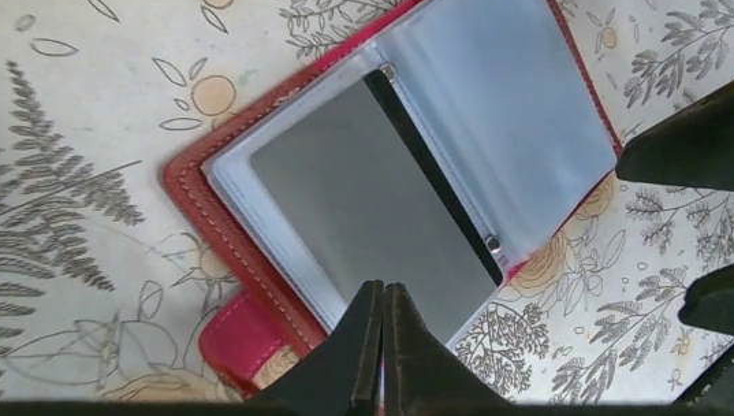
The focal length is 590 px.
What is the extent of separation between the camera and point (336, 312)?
174 mm

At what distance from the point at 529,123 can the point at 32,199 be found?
0.517 feet

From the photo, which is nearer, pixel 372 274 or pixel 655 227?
pixel 372 274

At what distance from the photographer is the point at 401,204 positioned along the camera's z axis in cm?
18.5

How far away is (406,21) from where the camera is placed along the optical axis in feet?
0.629

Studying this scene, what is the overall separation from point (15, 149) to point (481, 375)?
0.164 m

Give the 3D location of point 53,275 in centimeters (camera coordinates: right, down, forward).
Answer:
(-7.9, 1.7, 15.1)

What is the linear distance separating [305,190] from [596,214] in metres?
0.136

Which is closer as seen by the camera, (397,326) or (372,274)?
(397,326)

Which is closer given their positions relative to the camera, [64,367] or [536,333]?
[64,367]

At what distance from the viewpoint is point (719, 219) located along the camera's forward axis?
0.286 metres

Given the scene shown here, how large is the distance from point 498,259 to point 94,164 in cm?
12.9

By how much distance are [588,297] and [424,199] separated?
0.323 ft

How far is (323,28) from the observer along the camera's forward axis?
0.616 ft

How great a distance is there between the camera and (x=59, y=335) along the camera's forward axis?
152 millimetres

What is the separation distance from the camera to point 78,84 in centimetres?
15.5

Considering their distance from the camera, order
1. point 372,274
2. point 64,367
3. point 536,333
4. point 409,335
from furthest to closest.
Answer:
1. point 536,333
2. point 372,274
3. point 64,367
4. point 409,335

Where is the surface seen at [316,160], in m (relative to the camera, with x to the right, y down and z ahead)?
(-0.014, -0.014, 0.173)

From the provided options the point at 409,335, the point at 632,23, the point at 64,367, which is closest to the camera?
the point at 409,335

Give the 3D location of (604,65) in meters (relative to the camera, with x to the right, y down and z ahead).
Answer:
(0.102, -0.061, 0.248)

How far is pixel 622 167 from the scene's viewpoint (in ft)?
0.574

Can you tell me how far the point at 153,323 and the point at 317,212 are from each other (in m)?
0.054

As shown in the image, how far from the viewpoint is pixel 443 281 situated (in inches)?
7.56
